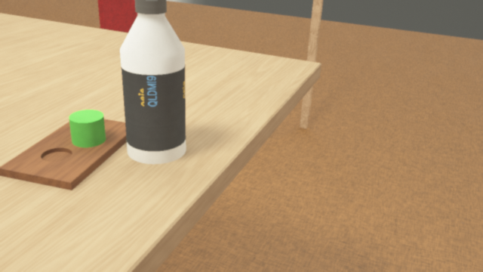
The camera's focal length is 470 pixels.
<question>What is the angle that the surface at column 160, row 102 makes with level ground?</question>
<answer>around 90°</answer>
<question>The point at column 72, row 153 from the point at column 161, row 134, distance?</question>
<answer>around 9.9 centimetres</answer>
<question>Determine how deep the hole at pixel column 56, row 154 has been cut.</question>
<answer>around 0.5 centimetres</answer>
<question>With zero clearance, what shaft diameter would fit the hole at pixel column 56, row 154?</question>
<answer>around 3.1 centimetres</answer>
